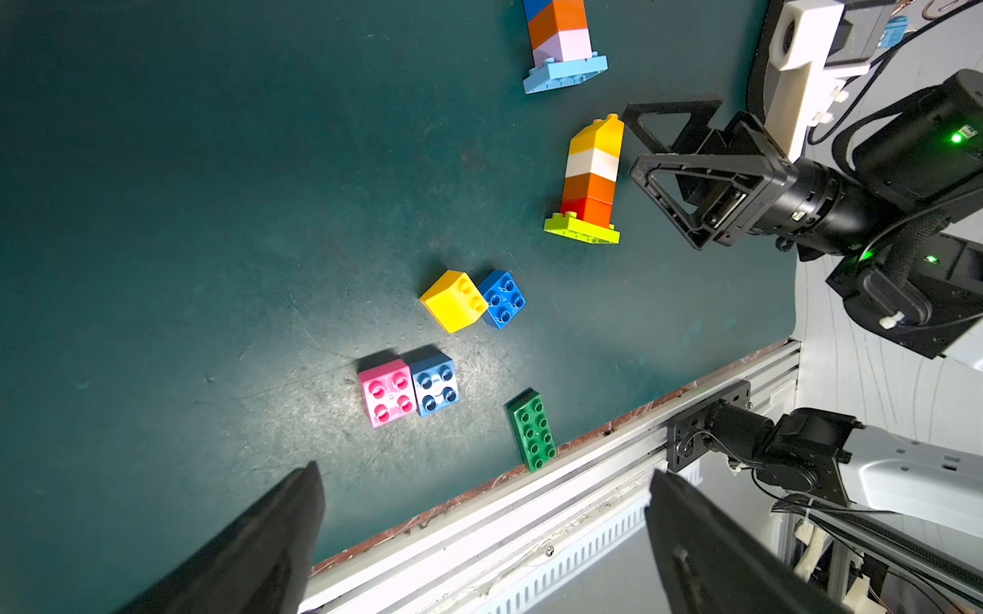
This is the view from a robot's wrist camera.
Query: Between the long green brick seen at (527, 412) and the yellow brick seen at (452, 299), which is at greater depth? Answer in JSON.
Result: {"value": "long green brick"}
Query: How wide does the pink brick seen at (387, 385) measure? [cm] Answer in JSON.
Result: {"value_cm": 3.1}
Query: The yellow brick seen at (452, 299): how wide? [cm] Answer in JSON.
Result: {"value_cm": 3.5}
